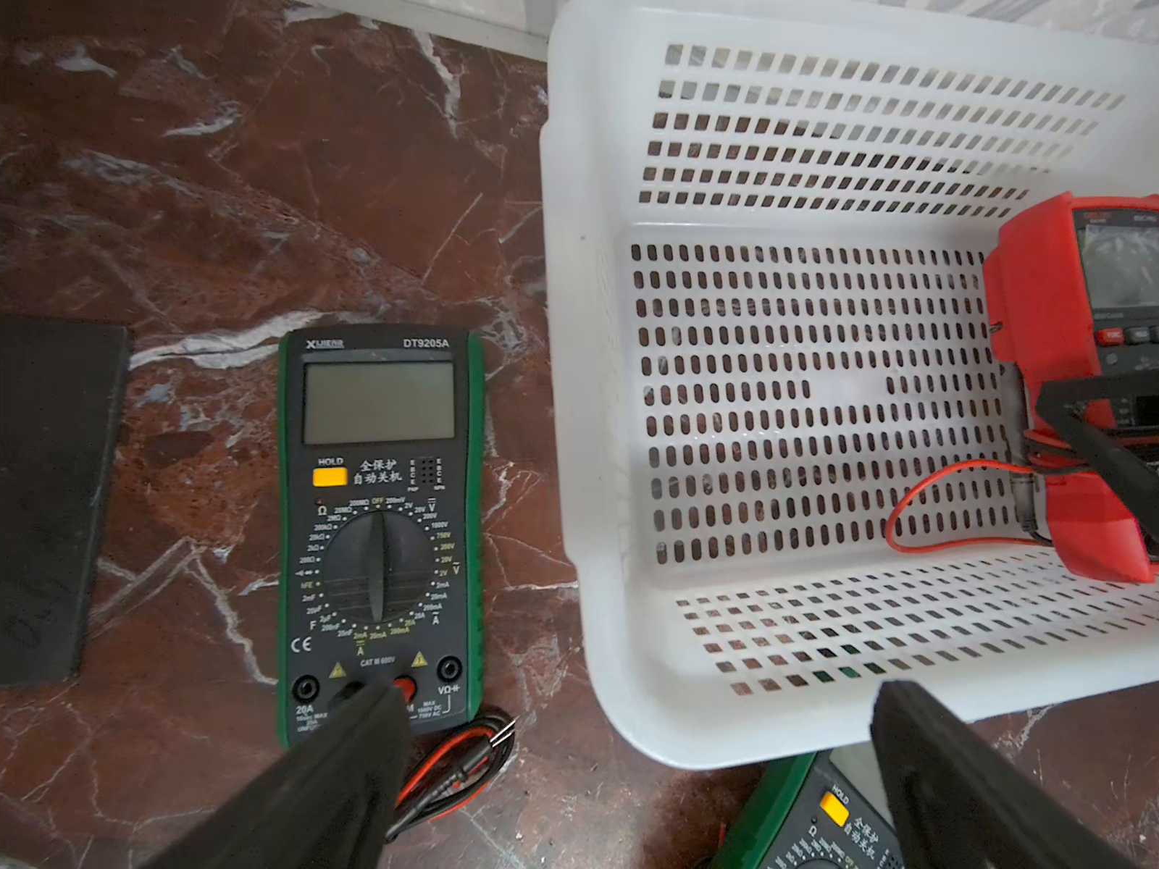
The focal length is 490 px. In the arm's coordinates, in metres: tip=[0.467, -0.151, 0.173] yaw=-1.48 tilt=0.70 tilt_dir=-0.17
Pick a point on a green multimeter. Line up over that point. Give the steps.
Green multimeter: at (380, 511)
Where the gripper would land: (600, 649)
Gap right in the image ≈ -0.086 m
Gap up in the image ≈ 0.041 m
Image right, in the arm's axes = (cos(yaw), sin(yaw)) = (cos(-1.48), sin(-1.48)) = (0.091, -0.996)
Image up, in the arm's axes = (-sin(yaw), cos(yaw)) = (0.996, 0.091)
Move = gap right × image right + gap up × image up = -0.086 × (0.091, -0.996) + 0.041 × (0.996, 0.091) = (0.033, 0.089) m
Target = tip + move = (0.467, -0.151) + (0.033, 0.089) = (0.500, -0.062) m
Length of the move = √(0.033² + 0.089²) = 0.095 m
Lined up to begin with (within 0.02 m)? 0.095 ≥ 0.02, so no
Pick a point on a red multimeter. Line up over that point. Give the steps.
Red multimeter: at (1038, 301)
Where the gripper would land: (600, 649)
Gap right in the image ≈ 0.231 m
Gap up in the image ≈ 0.143 m
Image right, in the arm's axes = (cos(yaw), sin(yaw)) = (cos(-1.48), sin(-1.48)) = (0.091, -0.996)
Image up, in the arm's axes = (-sin(yaw), cos(yaw)) = (0.996, 0.091)
Move = gap right × image right + gap up × image up = 0.231 × (0.091, -0.996) + 0.143 × (0.996, 0.091) = (0.163, -0.217) m
Target = tip + move = (0.467, -0.151) + (0.163, -0.217) = (0.630, -0.368) m
Length of the move = √(0.163² + (-0.217)²) = 0.271 m
Lined up to begin with (within 0.02 m)? 0.271 ≥ 0.02, so no
